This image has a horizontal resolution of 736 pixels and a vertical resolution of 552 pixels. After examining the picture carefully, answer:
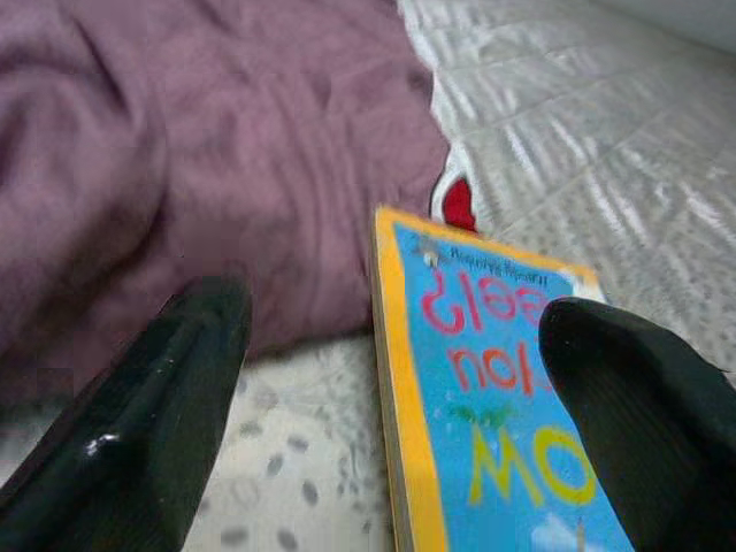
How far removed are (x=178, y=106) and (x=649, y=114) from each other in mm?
691

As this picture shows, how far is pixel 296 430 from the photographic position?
18.2cm

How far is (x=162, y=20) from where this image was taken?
0.23m

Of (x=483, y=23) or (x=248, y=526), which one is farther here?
(x=483, y=23)

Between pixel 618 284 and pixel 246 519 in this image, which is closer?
pixel 246 519

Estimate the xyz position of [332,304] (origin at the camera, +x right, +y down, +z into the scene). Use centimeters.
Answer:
(-1.5, 1.4, 20.1)

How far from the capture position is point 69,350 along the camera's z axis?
0.14 m

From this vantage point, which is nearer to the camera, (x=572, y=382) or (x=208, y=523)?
(x=572, y=382)

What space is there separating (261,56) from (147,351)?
0.19m

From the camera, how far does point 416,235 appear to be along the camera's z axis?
0.25 meters

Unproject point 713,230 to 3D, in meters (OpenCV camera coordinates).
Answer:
(0.334, -0.040, 0.449)

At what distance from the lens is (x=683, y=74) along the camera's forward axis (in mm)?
949

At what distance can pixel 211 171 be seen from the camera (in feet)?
0.55

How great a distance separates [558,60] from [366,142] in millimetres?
552

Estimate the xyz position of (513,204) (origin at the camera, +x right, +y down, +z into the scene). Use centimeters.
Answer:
(11.2, -5.3, 36.2)

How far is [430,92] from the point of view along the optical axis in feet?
1.31

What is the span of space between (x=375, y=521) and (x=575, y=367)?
0.375 feet

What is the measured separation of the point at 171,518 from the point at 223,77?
0.18 metres

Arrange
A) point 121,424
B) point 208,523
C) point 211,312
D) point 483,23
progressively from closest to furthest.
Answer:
point 121,424
point 211,312
point 208,523
point 483,23

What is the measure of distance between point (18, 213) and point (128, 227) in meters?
0.03

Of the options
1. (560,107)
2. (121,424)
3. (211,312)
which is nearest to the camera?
(121,424)

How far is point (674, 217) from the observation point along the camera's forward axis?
441 mm

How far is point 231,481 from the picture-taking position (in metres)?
0.16
